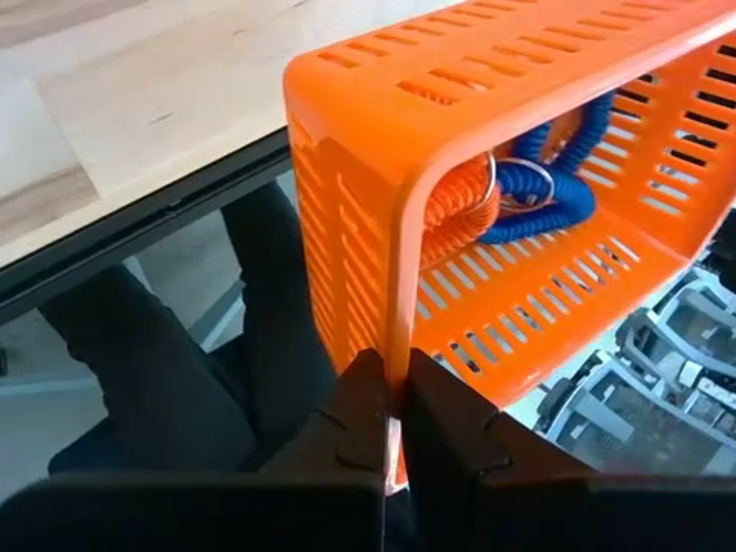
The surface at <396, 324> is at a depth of 0.088m.
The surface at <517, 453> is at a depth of 0.063m.
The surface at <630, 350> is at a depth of 2.225m.
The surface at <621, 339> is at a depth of 2.249m.
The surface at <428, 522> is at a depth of 0.080m.
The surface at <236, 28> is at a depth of 0.191m.
